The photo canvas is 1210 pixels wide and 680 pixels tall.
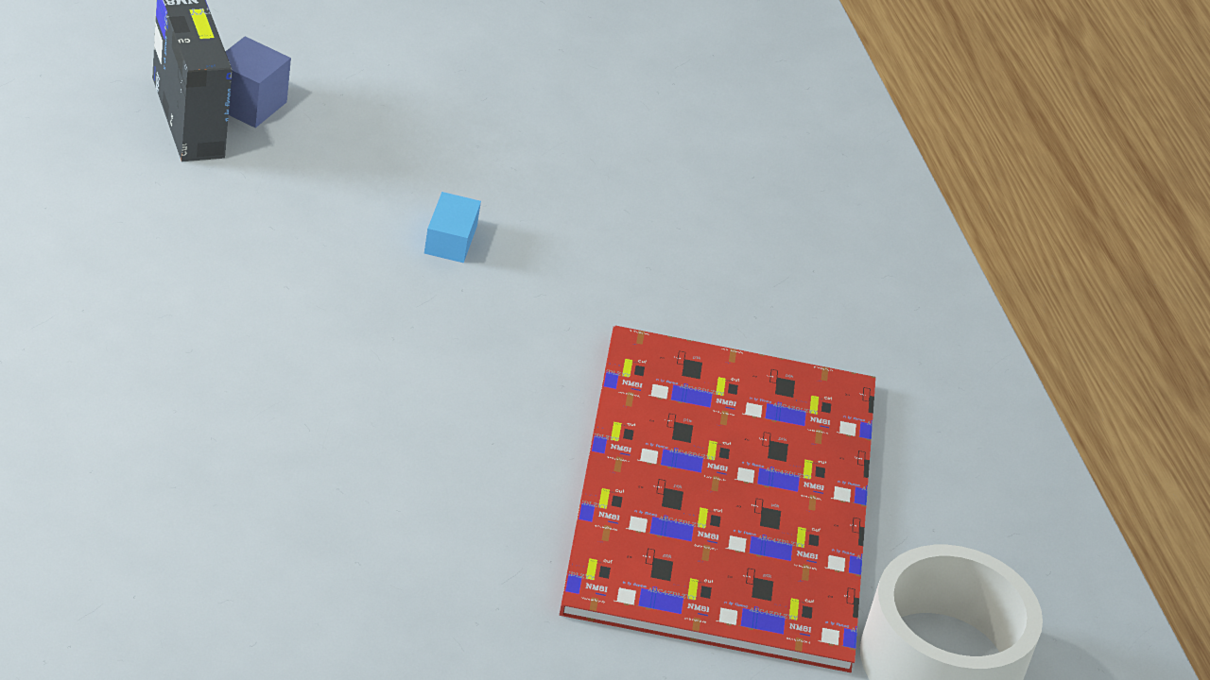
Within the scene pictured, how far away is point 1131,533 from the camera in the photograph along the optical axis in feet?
8.841

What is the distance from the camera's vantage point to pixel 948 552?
1592 mm

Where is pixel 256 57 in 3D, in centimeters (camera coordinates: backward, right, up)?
(-185.9, -23.2, 18.8)

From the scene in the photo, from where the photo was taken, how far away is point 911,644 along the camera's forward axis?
1.533 metres

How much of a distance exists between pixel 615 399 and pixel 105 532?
0.325 meters

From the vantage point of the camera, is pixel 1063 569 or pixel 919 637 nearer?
pixel 919 637

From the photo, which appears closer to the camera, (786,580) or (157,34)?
(786,580)

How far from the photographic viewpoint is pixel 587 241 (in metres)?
1.827

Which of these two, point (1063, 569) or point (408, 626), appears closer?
point (408, 626)

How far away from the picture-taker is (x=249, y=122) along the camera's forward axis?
73.34 inches

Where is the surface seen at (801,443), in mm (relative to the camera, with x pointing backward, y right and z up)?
(-1699, 119, -63)

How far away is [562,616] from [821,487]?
0.194 m

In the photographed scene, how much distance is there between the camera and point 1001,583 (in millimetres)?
1587

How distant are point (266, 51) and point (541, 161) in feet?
0.650

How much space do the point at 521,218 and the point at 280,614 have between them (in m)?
0.392

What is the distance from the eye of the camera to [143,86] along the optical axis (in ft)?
6.162

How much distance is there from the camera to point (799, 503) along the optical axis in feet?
5.442

